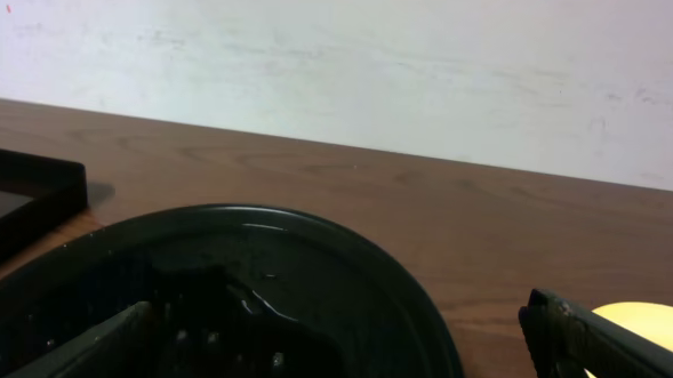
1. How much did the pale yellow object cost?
I can't tell from a photo.
2. Which of these two is further from the camera: the small tray at x=32, y=175, the point at x=361, y=51? Answer in JSON.
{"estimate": "point at x=361, y=51"}
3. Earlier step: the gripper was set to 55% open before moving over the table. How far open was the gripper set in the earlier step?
55% open.
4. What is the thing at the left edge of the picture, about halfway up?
It looks like the corner of a black, straight-sided tray or box.
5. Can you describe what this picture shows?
A large, round-edged, shiny black dish or tray sits on a dark brown wood-grain surface, with part of a black tray on the left, a pale yellow object at the right, dark gripper fingers at the bottom and a whitish wall behind.
6. Any idea how far the small tray at x=32, y=175 is from the point at x=366, y=69? [cm] Answer in JSON.
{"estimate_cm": 45.8}
